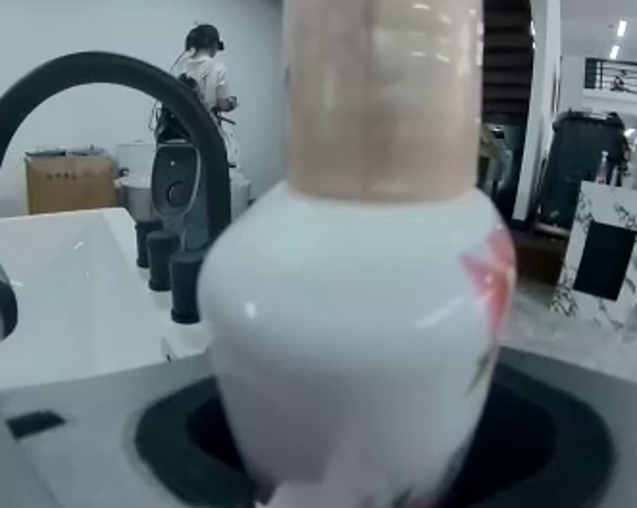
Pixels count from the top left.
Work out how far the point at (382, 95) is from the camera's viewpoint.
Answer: 5.9 cm
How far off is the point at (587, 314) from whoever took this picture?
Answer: 127.5 cm
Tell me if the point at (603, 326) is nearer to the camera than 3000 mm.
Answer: yep
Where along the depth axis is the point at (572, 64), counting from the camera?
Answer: 198.3 cm
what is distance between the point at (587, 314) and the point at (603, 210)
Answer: 63.5 cm
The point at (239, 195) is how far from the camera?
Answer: 298.5 cm
